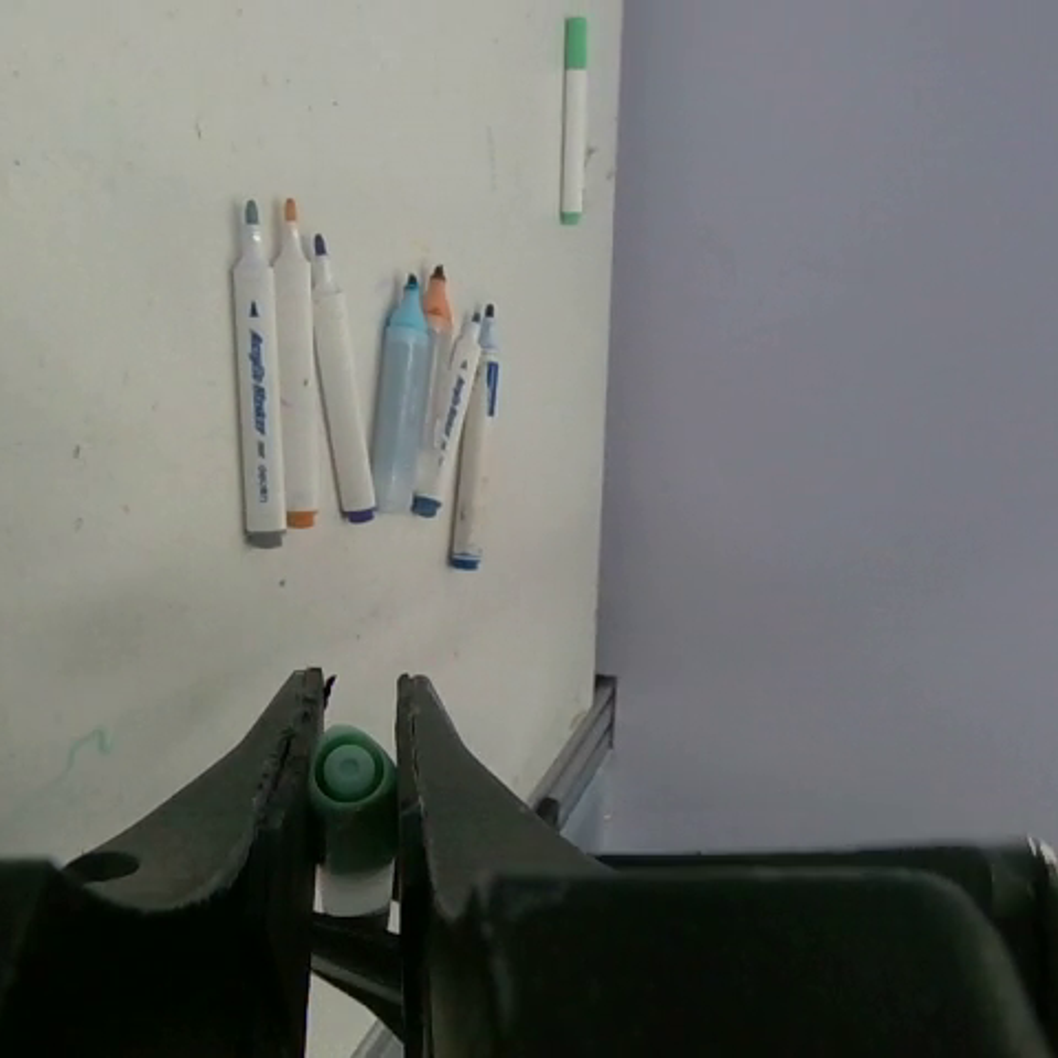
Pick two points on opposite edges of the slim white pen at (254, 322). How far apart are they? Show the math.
True span ≈ 11.2 cm
Endpoints: (249, 201), (266, 547)
Span in pixels = sqrt((266 - 249)^2 + (547 - 201)^2) = 346 px
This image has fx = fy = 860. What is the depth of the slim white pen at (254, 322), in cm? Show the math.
Depth = focal length * true span / span in pixels = 860 * 11.2 / 346 = 27.8 cm
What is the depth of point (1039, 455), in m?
0.629
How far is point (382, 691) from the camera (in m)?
0.398
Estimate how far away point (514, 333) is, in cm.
50.4
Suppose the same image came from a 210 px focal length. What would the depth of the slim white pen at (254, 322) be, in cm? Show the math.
Depth = focal length * true span / span in pixels = 210 * 11.2 / 346 = 6.8 cm
